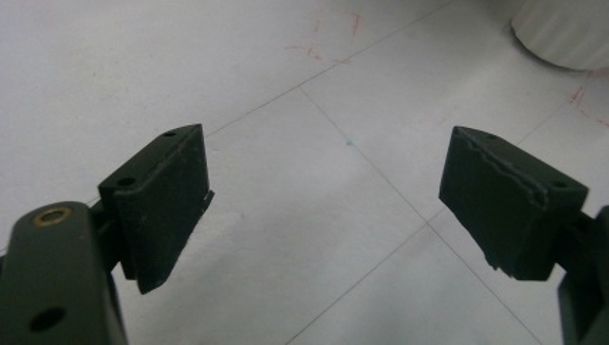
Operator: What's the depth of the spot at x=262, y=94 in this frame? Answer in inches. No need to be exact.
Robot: About 6 in.
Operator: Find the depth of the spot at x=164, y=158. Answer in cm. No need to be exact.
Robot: About 8 cm.
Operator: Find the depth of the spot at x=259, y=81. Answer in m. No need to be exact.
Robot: About 0.17 m.
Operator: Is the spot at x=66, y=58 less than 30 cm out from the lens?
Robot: Yes.
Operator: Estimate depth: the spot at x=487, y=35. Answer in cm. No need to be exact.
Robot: About 19 cm.
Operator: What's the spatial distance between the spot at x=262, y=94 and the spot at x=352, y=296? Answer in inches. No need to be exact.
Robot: About 4 in.
